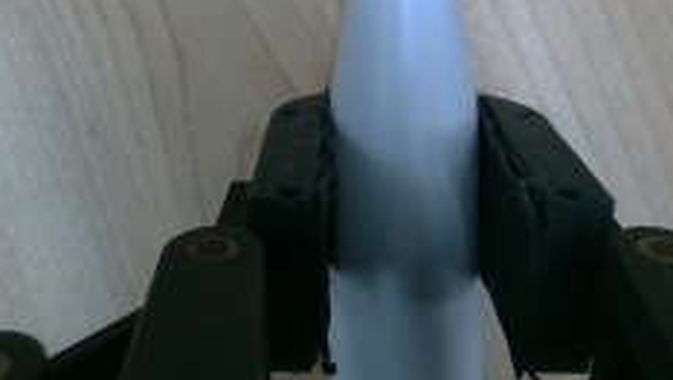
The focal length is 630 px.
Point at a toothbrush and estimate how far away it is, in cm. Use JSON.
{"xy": [404, 285], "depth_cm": 8.2}
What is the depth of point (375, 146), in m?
0.081
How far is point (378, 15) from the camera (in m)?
0.080
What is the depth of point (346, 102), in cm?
8.4
